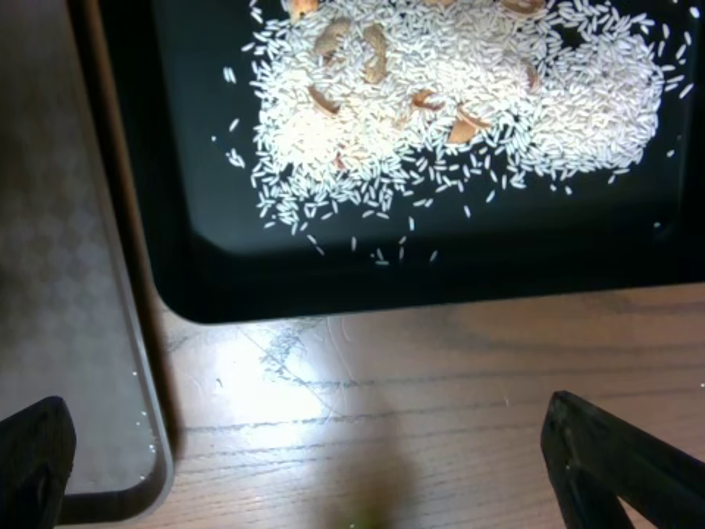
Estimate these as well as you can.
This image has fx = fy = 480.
The forward distance from the fingertips along the approach axis to the black tray located at (x=666, y=228) is fifteen centimetres.
